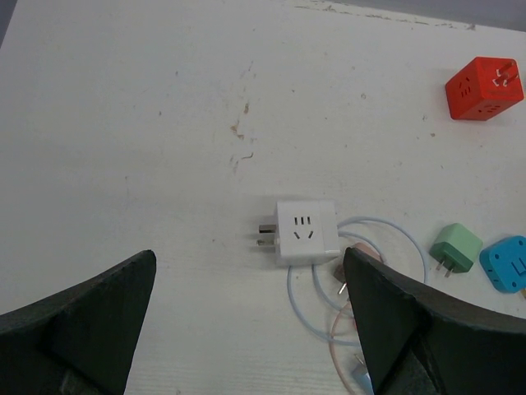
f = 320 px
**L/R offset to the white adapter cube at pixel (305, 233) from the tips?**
Right by 1.8in.

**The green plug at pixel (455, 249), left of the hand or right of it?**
Right.

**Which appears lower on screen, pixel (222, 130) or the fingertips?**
The fingertips.

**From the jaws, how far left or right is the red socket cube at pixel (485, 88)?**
Right by 11.0in.

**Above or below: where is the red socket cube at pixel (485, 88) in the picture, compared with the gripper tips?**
Above.

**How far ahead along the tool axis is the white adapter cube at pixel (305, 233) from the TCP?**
4.0in.

